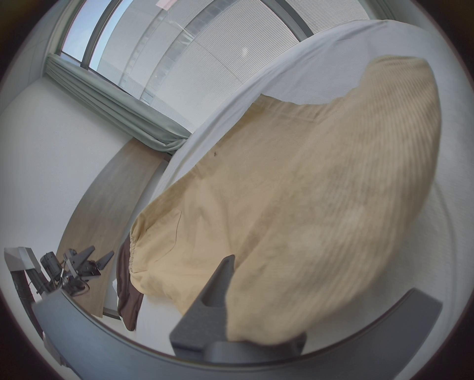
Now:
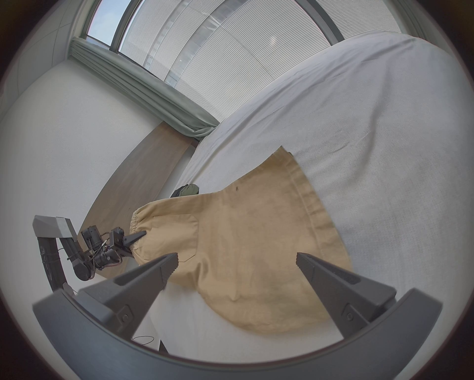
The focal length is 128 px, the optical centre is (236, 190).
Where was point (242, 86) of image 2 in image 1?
[212, 94]
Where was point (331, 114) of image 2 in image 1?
[308, 92]
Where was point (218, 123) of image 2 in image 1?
[191, 134]
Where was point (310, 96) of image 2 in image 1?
[280, 83]
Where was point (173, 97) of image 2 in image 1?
[142, 111]
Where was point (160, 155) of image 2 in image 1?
[130, 174]
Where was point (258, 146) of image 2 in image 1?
hidden
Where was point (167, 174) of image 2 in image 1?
[139, 194]
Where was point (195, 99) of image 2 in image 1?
[165, 112]
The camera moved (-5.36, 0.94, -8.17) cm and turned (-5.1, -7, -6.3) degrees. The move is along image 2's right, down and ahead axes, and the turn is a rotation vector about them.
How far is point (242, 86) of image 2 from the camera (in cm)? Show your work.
Match in image 1: (212, 94)
Lens distortion: too large to triangulate
Estimated depth: about 95.6 cm
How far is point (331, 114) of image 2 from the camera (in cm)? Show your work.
Match in image 1: (308, 92)
Lens distortion: too large to triangulate
Estimated depth: about 19.8 cm
